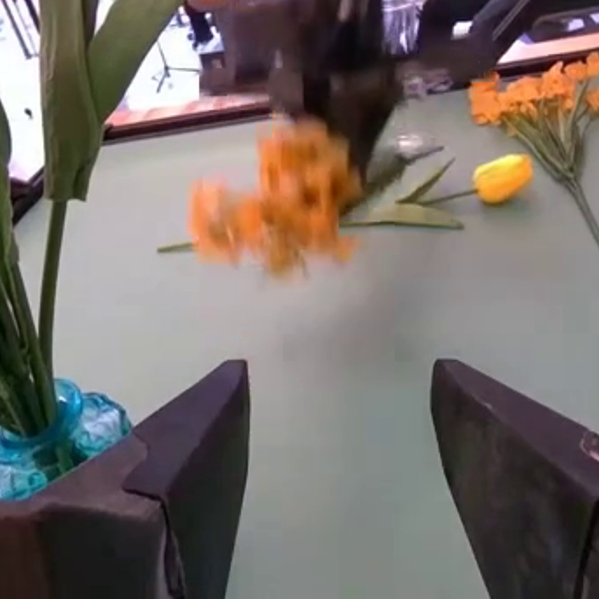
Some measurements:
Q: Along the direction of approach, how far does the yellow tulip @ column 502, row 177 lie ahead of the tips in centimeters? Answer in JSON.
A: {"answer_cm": 36.2}
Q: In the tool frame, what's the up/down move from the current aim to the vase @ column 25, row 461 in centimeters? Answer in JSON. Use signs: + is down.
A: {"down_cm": 6.1}
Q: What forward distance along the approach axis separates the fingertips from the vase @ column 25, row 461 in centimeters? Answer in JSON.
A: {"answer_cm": 5.8}
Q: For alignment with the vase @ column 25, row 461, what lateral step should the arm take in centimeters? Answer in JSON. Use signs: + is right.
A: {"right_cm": -9.7}
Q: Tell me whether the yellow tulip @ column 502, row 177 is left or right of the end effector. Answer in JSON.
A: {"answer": "right"}
